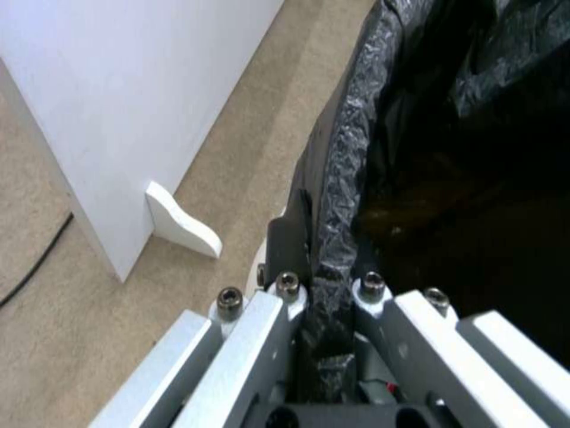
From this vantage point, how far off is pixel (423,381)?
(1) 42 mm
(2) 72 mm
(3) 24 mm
(2) 72 mm
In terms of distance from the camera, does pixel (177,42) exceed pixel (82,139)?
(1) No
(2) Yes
(2) Yes
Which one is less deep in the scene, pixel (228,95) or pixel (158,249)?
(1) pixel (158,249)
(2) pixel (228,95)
(1) pixel (158,249)
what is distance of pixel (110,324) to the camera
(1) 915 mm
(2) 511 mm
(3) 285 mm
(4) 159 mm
(2) 511 mm
